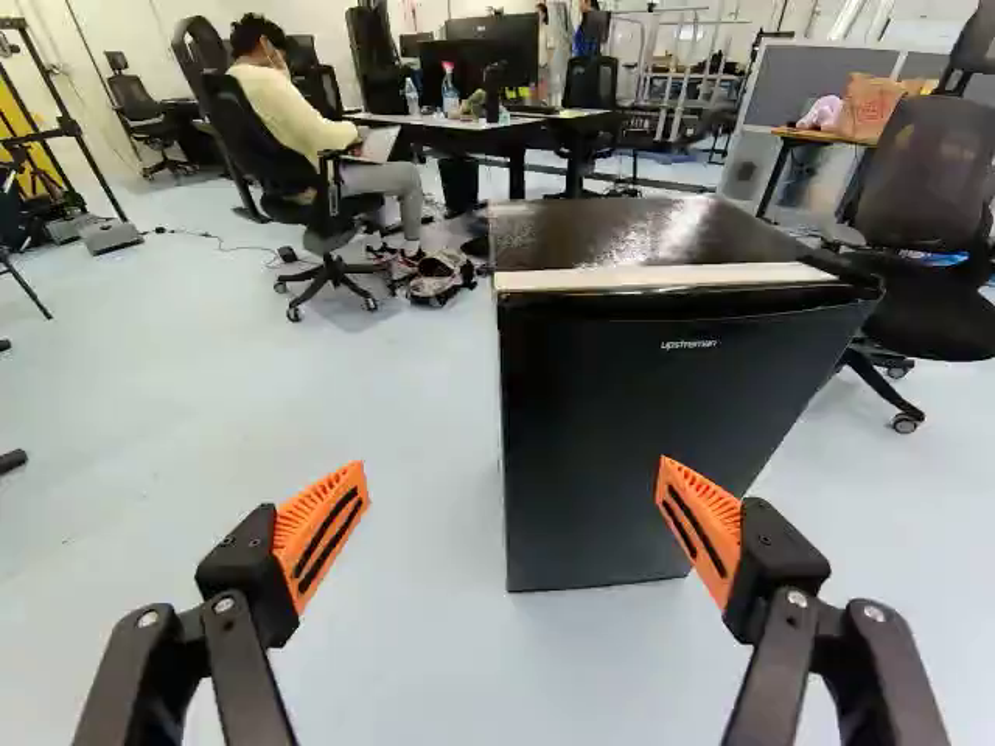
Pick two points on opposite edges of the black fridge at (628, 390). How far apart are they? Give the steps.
Real size ≈ 46.5 cm
Opposite edges: (500, 397), (826, 381)
Size in pixels = √((826 - 500)² + (397 - 381)²) = 326 px
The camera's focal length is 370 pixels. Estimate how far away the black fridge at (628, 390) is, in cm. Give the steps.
Distance from the camera = focal length × real size / size in pixels = 370 × 46.5 / 326 = 52.8 cm
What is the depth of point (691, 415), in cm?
54.5
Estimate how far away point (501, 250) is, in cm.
52.3
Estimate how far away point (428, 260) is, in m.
2.066
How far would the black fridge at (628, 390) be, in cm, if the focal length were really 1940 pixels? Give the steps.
Distance from the camera = focal length × real size / size in pixels = 1940 × 46.5 / 326 = 276.7 cm
